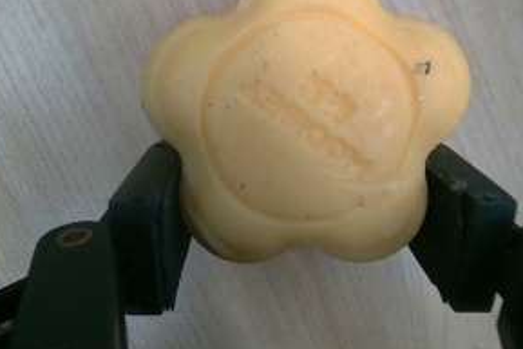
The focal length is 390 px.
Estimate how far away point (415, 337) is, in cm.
12.2
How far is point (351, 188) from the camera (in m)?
0.071
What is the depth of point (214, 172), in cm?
7.2
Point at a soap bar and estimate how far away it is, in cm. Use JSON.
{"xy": [306, 87], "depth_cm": 6.7}
